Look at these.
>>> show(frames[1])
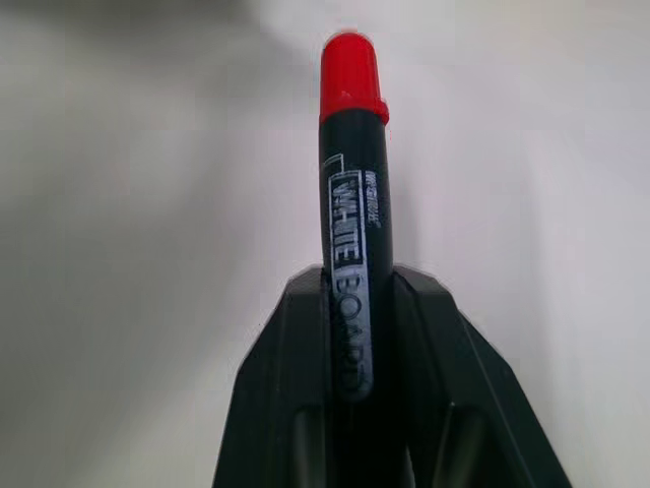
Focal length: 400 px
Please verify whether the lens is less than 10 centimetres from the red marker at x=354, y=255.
Yes.

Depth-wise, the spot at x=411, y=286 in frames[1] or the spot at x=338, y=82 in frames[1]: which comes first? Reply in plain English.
Closer: the spot at x=411, y=286 in frames[1]

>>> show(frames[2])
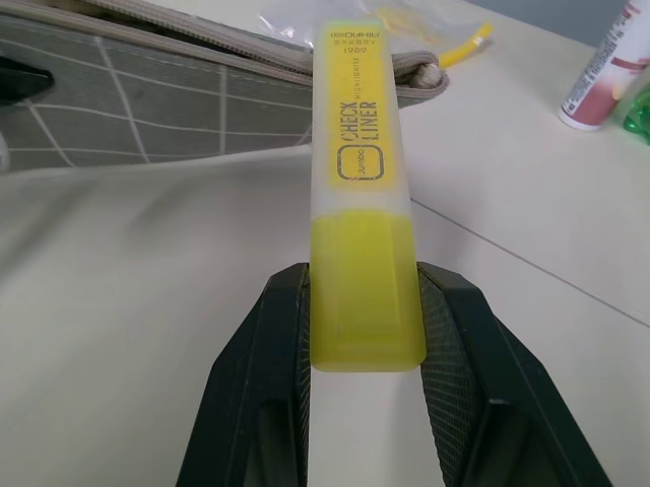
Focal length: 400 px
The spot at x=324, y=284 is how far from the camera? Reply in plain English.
9.2 centimetres, roughly.

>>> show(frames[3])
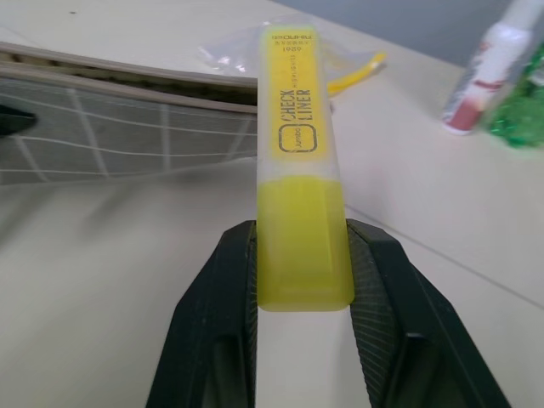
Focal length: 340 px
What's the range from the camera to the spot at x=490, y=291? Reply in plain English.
Looks like 23.5 centimetres.

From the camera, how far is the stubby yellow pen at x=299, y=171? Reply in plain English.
Around 10.2 centimetres.

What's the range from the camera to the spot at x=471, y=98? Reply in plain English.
Somewhere near 34.4 centimetres.

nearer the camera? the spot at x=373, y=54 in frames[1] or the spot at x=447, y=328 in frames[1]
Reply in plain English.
It looks like the spot at x=447, y=328 in frames[1] is nearer.

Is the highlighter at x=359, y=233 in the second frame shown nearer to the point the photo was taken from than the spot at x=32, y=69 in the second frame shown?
Yes.

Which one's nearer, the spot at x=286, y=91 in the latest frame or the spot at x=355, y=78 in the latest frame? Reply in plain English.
Should be the spot at x=286, y=91 in the latest frame.

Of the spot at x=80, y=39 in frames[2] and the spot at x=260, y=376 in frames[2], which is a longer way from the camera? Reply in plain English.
Probably the spot at x=80, y=39 in frames[2].

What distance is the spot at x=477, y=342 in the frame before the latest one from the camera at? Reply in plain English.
That's 6.5 centimetres.

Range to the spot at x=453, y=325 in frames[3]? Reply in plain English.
6.0 centimetres.

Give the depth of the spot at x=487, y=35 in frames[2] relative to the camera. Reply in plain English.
Estimated at 43.4 centimetres.

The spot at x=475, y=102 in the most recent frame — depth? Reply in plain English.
Maybe 34.5 centimetres.

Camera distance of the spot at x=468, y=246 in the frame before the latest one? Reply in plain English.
Roughly 24.9 centimetres from the viewpoint.

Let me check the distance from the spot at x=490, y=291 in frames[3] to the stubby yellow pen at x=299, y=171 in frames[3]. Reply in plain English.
Straight line: 21.2 centimetres.

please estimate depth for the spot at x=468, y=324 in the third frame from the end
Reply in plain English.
Its depth is about 6.7 centimetres.

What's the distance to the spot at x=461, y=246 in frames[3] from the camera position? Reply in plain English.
Somewhere near 26.1 centimetres.

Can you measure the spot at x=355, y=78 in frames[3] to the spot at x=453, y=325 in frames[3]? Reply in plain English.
I'd say 41.3 centimetres.

